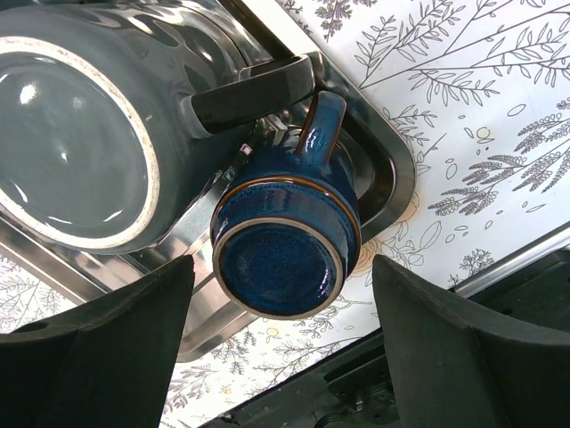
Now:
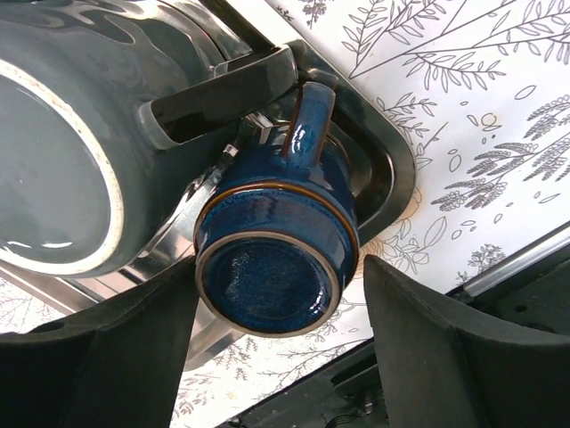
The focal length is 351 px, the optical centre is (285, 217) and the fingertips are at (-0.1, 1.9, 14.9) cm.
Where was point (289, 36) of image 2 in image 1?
[308, 47]
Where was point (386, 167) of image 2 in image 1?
[388, 170]
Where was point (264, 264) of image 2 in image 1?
[277, 249]
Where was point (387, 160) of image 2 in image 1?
[390, 165]
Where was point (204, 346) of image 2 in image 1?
[203, 338]
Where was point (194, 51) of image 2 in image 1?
[222, 56]
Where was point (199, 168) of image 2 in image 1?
[220, 162]
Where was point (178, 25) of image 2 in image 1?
[209, 32]
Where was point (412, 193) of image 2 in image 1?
[411, 197]
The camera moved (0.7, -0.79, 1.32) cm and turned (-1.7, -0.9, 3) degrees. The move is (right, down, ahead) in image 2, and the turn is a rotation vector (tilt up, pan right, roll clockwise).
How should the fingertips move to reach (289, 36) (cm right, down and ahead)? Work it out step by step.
Same point in image 1: (308, 47)
Lens distortion: small
Without the rotation = (308, 47) rotated by (1.7, 0.9, -3) degrees = (305, 33)
Parallax in x = 305 - 289 = 16 px
Pixels from centre = 305 - 285 = 20 px
Depth = (focal length * move right - pixels from centre * move ahead) / parallax = (351 * 0.7 - 20 * 1.32) / 16 = (245.7 - 26.4) / 16 = 219.3 / 16 = 13.7 cm
Right of the camera = (x - centre x) * depth / focal length = (289 - 285) * 13.7 / 351 = 0.2 cm
Down from the camera = (y - centre y) * depth / focal length = (36 - 217) * 13.7 / 351 = -7.1 cm
From the fingertips = (right, down, depth) - fingertips = (0.2, -7.1, 13.7) - (-0.1, 1.9, 14.9) = (0.3, -9.0, -1.2) cm
Between the fingers? no
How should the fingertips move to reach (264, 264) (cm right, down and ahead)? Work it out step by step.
Same point in image 1: (277, 249)
Lens distortion: small
Without the rotation = (277, 249) rotated by (1.7, 0.9, -3) degrees = (284, 239)
Parallax in y = 239 - 264 = -25 px
Pixels from centre = 239 - 217 = 22 px
Depth = (focal length * move down - pixels from centre * move ahead) / parallax = (351 * (-0.79) - 22 * 1.32) / (-25) = (-277.29 - 29.04) / (-25) = -306.33 / (-25) = 12.3 cm
Right of the camera = (x - centre x) * depth / focal length = (264 - 285) * 12.3 / 351 = -0.7 cm
Down from the camera = (y - centre y) * depth / focal length = (264 - 217) * 12.3 / 351 = 1.6 cm
From the fingertips = (right, down, depth) - fingertips = (-0.7, 1.6, 12.3) - (-0.1, 1.9, 14.9) = (-0.6, -0.3, -2.6) cm
Between the fingers? no
